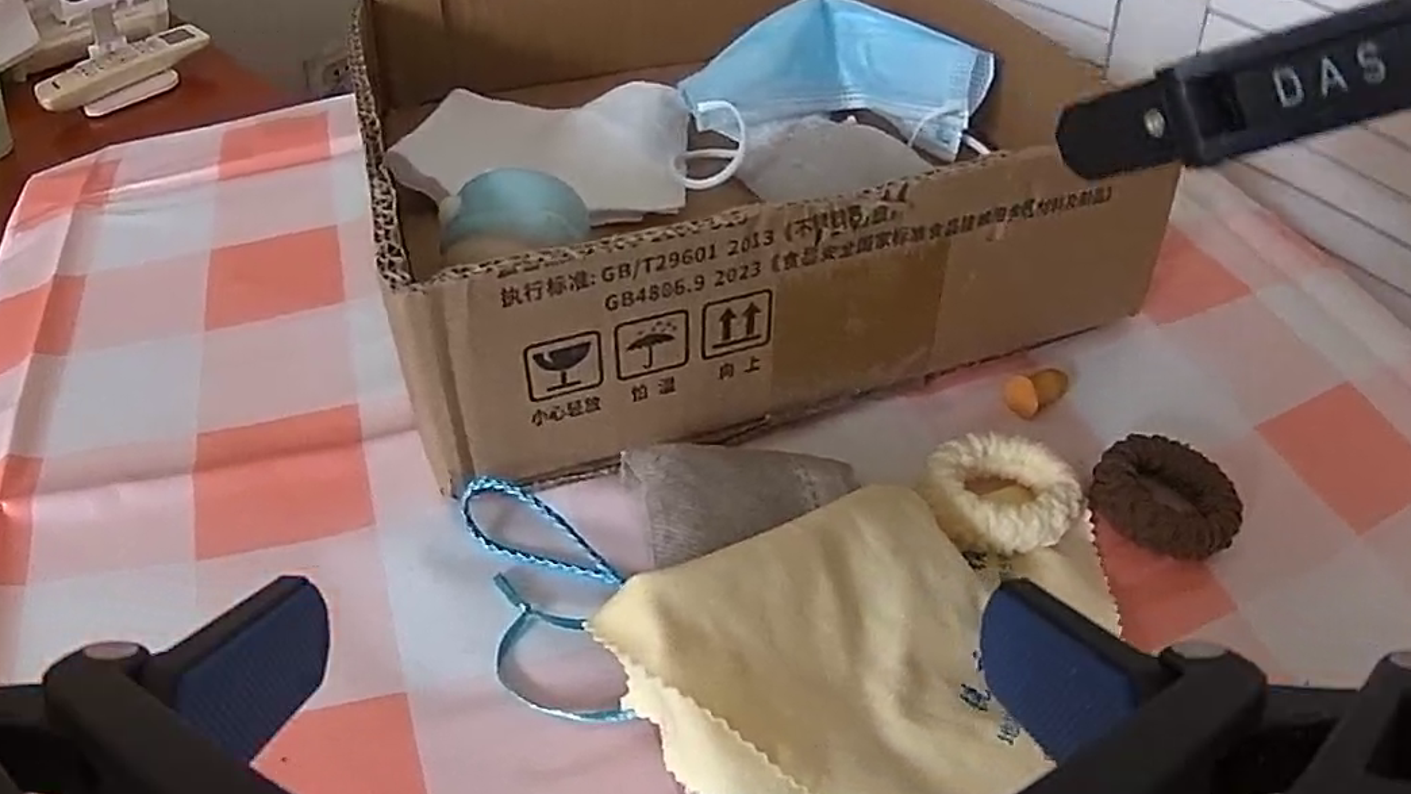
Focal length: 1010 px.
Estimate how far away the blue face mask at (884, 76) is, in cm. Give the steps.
Physical size ≈ 10.4 cm
Endpoints: (727, 47), (984, 95)
Size in the image = √((984 − 727)² + (95 − 47)²) = 261 px
Distance from the camera = focal length × physical size ÷ size in the image = 1010 × 10.4 ÷ 261 = 40.2 cm
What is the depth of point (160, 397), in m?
0.316
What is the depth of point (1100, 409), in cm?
31.0
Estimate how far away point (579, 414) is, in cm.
27.4
